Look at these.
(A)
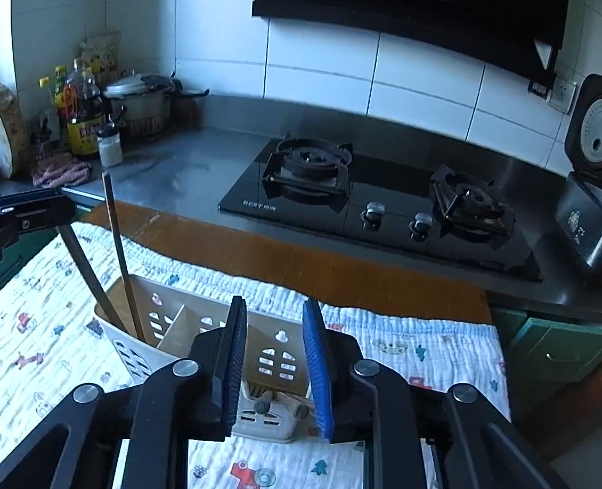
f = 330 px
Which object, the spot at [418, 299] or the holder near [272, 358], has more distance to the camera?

the spot at [418, 299]

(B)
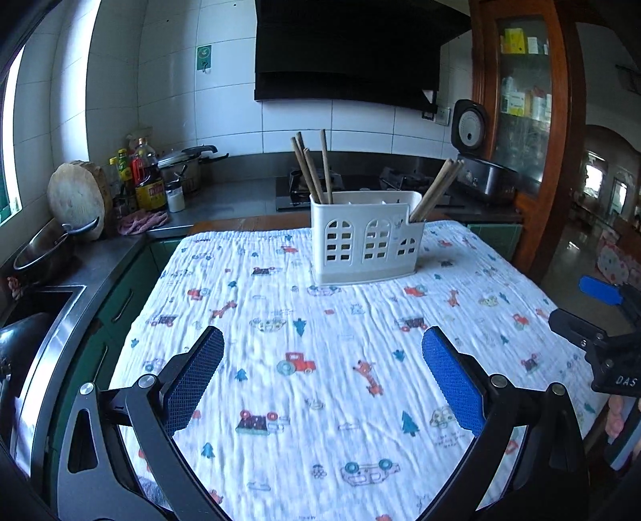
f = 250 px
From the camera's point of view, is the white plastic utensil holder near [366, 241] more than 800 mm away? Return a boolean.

false

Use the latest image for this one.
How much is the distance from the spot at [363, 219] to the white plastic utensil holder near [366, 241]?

approximately 39 mm

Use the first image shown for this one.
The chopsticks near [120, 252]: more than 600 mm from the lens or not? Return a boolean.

false

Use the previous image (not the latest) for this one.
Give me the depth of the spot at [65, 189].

approximately 653 mm

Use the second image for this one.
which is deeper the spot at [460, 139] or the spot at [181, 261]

the spot at [460, 139]

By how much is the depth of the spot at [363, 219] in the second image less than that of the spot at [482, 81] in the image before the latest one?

420 mm

